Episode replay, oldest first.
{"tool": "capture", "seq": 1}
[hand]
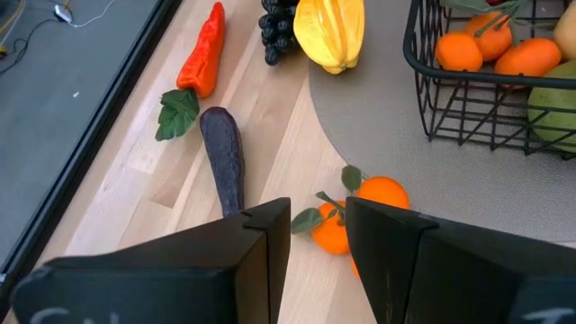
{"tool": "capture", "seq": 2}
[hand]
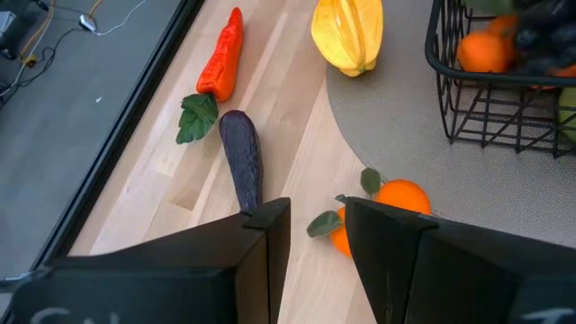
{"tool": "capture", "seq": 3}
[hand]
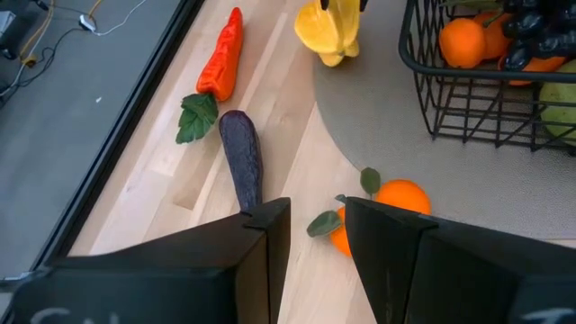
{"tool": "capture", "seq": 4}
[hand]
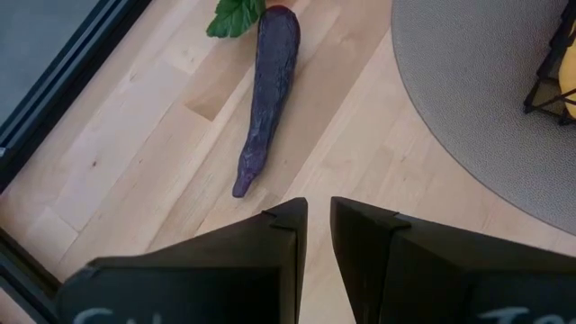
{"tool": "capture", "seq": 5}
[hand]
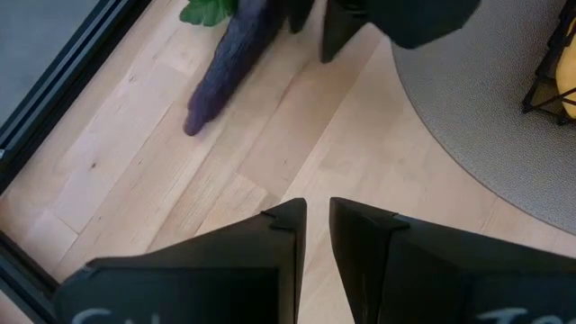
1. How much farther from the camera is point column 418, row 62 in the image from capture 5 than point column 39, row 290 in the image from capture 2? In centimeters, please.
22.3 cm
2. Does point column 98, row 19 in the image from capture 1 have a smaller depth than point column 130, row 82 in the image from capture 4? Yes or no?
no
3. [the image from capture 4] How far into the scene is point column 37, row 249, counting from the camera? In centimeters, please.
25.1 cm
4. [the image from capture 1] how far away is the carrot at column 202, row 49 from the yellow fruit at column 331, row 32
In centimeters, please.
16.4 cm
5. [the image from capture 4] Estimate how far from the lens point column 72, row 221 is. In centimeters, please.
25.6 cm
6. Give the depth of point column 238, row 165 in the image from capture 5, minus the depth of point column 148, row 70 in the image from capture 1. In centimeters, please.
-16.5 cm
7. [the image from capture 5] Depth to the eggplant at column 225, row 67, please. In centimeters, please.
25.9 cm
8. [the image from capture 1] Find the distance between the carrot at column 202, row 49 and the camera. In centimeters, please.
35.9 cm
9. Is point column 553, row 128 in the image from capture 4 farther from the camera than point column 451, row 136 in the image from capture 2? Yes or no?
no
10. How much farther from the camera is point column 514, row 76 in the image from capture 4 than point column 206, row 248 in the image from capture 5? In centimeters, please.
19.5 cm
